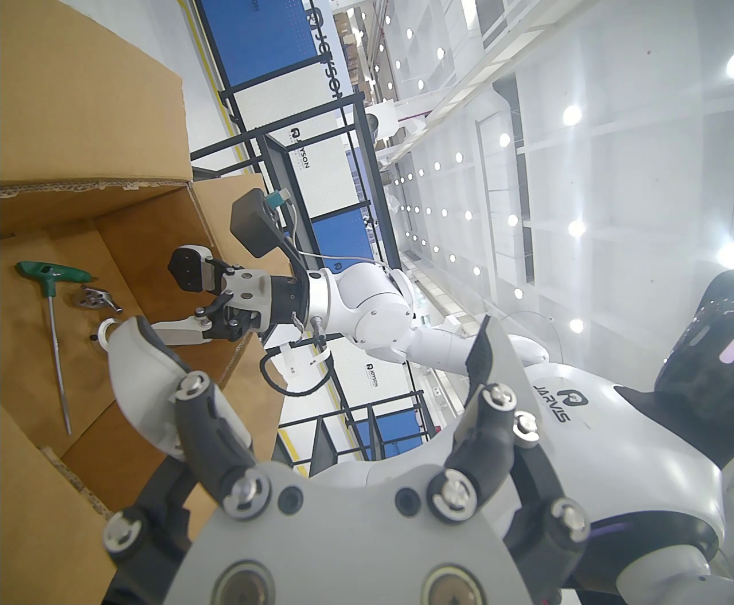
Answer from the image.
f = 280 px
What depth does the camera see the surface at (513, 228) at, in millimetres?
about 5048 millimetres
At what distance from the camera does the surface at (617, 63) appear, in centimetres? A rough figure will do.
about 282 centimetres
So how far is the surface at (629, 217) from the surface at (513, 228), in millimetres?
about 1786 millimetres
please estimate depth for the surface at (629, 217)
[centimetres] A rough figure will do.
about 343 centimetres
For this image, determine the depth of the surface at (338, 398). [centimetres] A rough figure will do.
about 360 centimetres
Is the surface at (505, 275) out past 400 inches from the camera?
no
